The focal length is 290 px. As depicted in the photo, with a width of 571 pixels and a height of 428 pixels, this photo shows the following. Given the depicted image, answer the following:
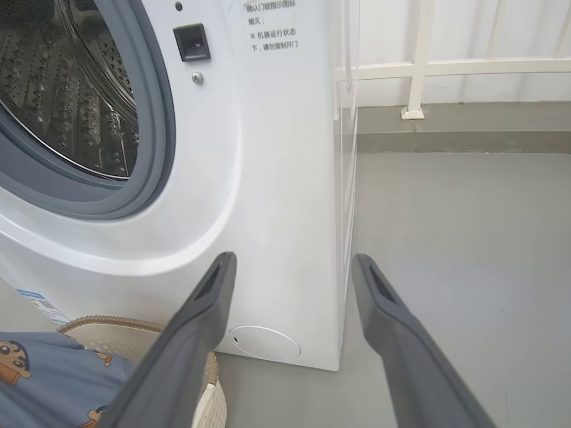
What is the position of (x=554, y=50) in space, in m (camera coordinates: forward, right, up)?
(0.806, 0.784, 0.479)

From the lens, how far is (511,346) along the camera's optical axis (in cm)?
43.7

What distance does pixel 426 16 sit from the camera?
0.773 metres

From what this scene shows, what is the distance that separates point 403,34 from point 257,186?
89.1 centimetres

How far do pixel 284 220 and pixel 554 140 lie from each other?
997 millimetres

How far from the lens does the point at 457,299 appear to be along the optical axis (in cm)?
51.4

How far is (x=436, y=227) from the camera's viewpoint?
0.661m

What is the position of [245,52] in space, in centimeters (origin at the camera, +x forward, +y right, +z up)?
(17.1, -2.4, 9.6)

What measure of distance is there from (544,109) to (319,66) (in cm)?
113.9

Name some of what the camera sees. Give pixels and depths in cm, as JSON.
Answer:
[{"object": "lifted cloth", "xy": [11, 362], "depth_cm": 24.1}, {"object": "white railing", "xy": [499, 65], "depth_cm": 83.8}]

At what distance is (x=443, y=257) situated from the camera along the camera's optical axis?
59.1cm

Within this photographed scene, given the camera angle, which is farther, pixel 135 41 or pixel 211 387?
pixel 211 387

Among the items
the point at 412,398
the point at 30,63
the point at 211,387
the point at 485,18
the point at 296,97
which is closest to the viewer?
the point at 412,398

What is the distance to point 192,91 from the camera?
214 millimetres

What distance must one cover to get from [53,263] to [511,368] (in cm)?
67.6

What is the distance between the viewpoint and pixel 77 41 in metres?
0.522

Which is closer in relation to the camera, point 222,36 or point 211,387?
point 222,36

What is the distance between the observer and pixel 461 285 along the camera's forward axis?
53.4cm
